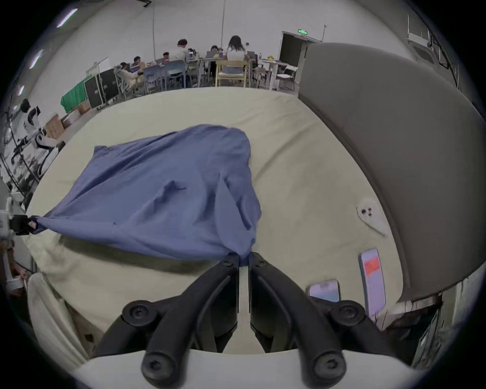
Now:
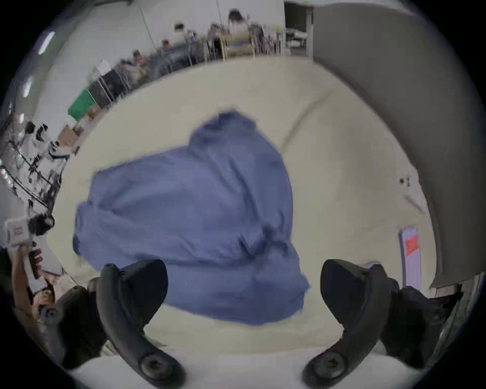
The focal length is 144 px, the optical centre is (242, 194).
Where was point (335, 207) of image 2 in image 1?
[301, 228]
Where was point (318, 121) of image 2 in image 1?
[294, 153]
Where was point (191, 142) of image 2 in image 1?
moved
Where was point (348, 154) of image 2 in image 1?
[317, 183]
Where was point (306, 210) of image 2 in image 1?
[275, 229]
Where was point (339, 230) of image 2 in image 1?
[304, 247]
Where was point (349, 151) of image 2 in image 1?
[318, 180]
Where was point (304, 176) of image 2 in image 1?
[276, 200]
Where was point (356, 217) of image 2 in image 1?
[320, 237]
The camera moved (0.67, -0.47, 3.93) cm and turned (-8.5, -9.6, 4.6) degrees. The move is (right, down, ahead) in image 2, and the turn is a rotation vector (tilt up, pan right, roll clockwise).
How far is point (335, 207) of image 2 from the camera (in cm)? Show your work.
Same point in image 1: (301, 228)
Lens distortion: too large to triangulate
Depth: about 22.7 cm
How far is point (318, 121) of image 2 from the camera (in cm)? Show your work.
Same point in image 1: (294, 153)
Lens distortion: too large to triangulate
Depth: about 32.4 cm
